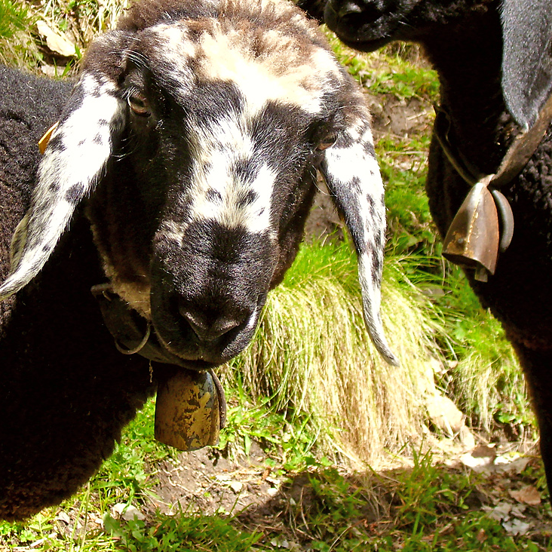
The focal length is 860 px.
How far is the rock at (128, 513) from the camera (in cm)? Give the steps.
Endpoints: (111, 508), (145, 517)
Physical size ~ 15.8 cm
Size in the image = sqrt((145 - 111)**2 + (517 - 508)**2) = 35 px
Distance = focal length * physical size / size in the image = 860 * 15.8 / 35 = 388.2 cm
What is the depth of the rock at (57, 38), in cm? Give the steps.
Endpoints: (35, 24), (76, 55)
Physical size ~ 29.6 cm
Size in the image = sqrt((76 - 35)**2 + (55 - 24)**2) = 51 px
Distance = focal length * physical size / size in the image = 860 * 29.6 / 51 = 499.1 cm
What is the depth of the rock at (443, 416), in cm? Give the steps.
Endpoints: (428, 398), (460, 430)
Physical size ~ 25.5 cm
Size in the image = sqrt((460 - 428)**2 + (430 - 398)**2) = 45 px
Distance = focal length * physical size / size in the image = 860 * 25.5 / 45 = 487.3 cm
